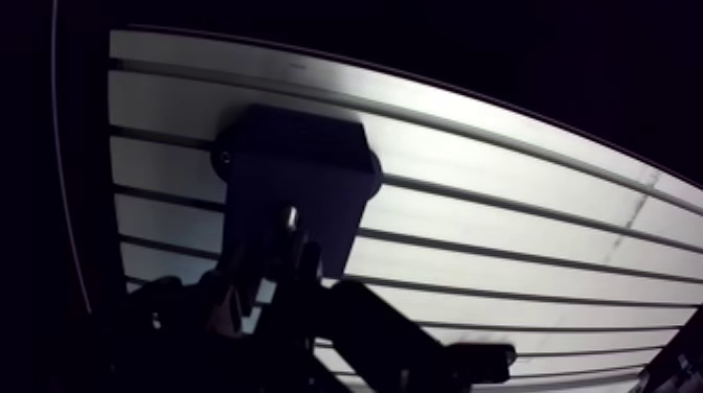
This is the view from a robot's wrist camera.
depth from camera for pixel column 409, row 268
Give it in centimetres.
The depth is 33.7cm.
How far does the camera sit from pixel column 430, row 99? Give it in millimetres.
That's 255mm.
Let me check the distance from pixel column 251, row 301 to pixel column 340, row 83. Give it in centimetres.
They're about 15.3cm apart.
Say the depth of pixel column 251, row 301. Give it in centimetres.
It's 15.1cm away.
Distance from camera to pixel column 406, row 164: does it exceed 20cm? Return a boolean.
true
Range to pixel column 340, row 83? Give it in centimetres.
I'd say 24.6cm.
